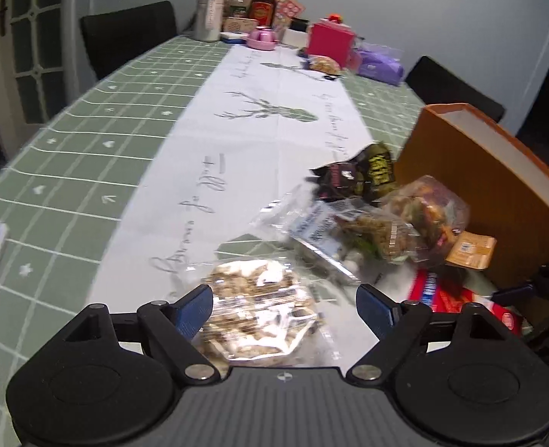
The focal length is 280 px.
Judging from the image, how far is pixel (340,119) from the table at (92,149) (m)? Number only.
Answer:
0.384
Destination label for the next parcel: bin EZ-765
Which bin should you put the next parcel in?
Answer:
Bin EZ-765
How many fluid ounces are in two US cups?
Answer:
There are 16 US fluid ounces in two US cups.
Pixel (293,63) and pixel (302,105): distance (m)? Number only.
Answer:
0.294
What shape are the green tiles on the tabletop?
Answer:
The green tiles have four straight sides, like squares or rectangles.
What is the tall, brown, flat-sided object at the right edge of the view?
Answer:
A cardboard box
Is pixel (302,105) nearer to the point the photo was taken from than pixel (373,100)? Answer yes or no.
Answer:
Yes.
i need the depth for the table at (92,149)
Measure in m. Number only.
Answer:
0.288
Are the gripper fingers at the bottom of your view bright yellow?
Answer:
No, the gripper fingers are black.
